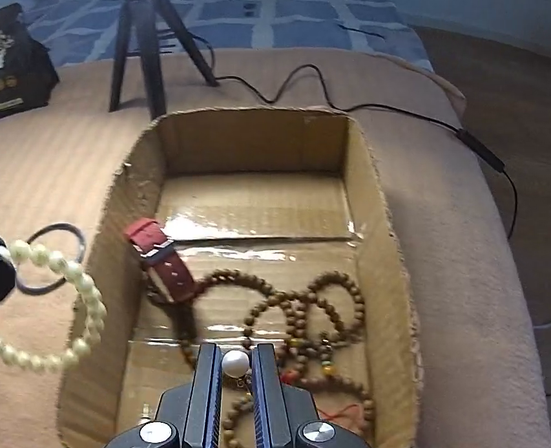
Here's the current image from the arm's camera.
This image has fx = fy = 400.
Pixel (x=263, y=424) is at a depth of 3.2 inches.
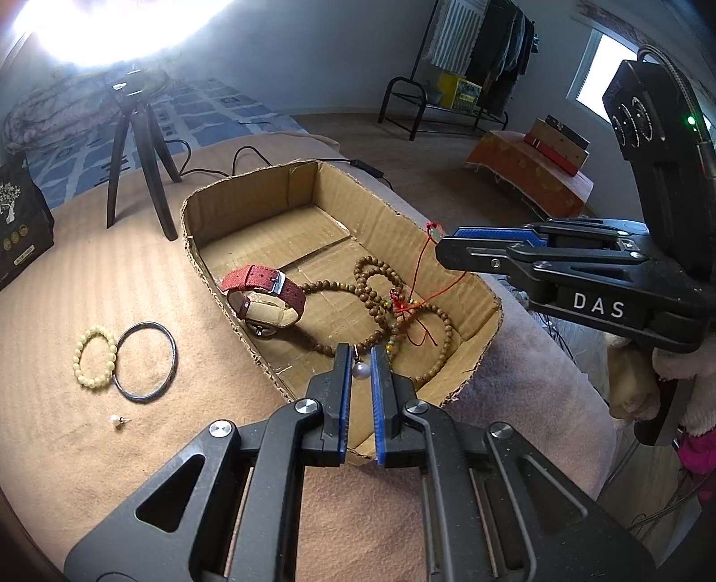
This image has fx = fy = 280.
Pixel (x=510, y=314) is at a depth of 11.8 inches.
